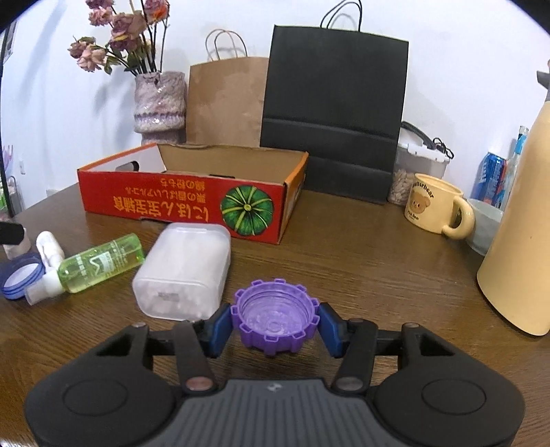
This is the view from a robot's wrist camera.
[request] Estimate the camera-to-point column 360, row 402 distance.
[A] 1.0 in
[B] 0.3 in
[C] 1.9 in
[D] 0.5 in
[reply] C
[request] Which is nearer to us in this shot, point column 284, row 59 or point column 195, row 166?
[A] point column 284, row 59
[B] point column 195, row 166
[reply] A
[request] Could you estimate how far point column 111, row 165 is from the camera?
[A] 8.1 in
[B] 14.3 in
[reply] B
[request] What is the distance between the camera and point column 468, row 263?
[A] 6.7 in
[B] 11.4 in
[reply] B
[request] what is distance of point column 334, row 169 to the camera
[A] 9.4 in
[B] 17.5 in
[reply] B
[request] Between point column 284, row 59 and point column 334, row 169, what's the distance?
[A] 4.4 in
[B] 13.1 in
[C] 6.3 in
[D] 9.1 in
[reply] D
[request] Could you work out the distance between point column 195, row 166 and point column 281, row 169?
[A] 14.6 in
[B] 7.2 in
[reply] B
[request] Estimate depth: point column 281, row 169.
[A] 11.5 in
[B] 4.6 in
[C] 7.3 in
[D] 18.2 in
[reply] D
